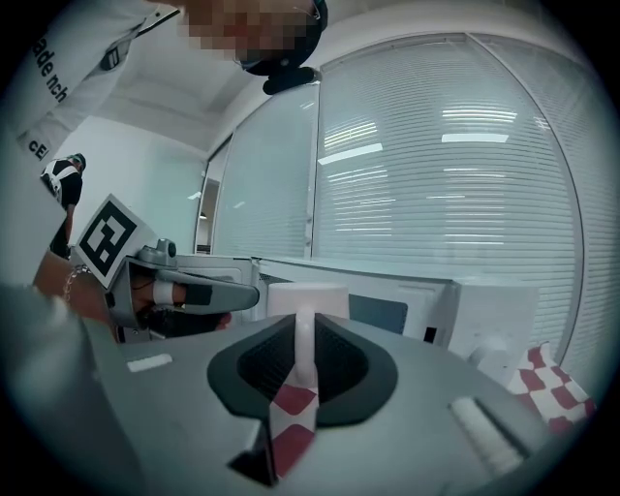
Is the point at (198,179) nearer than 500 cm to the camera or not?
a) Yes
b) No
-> a
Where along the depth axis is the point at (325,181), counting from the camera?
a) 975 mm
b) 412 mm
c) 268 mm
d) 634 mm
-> d
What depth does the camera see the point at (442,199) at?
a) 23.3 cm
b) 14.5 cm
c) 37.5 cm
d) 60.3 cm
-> c
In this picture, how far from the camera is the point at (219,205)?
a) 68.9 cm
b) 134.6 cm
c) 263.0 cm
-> b
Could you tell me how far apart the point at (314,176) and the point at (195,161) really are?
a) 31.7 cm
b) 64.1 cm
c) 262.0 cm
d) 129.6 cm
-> c
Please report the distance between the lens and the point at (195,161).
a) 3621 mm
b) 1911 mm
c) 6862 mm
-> b
